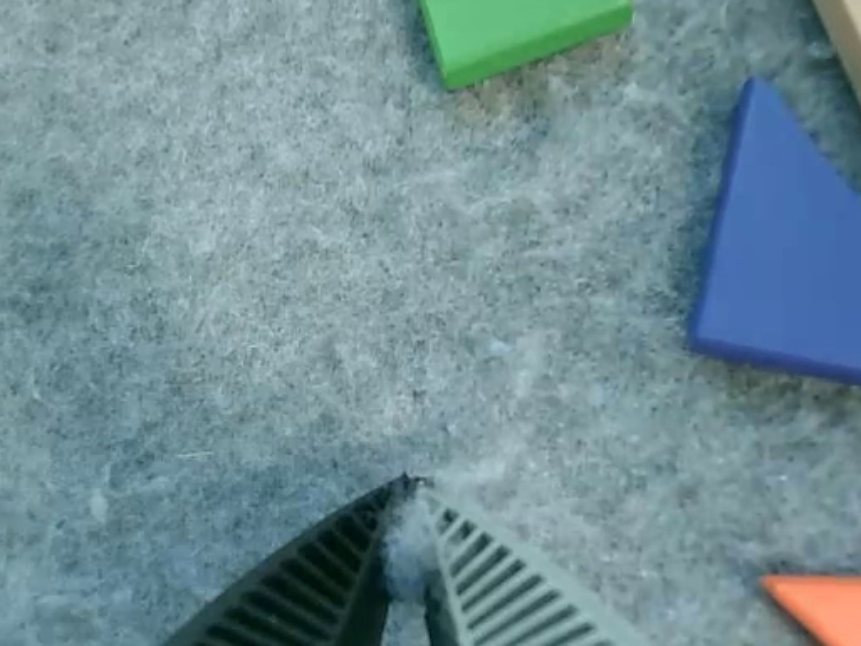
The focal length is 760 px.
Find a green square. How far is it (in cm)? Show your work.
Pixel: (517, 22)
Edges: (427, 34), (608, 34)
Span in pixels = 608 − 427 = 181 px
True span ≈ 3.2 cm
Distance from the camera = focal length × true span / span in pixels = 760 × 3.2 / 181 = 13.4 cm
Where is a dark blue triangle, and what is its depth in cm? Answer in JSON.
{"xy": [809, 279], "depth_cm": 11.8}
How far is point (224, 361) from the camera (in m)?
0.14
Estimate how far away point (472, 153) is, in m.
0.14
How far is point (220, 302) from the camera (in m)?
0.14
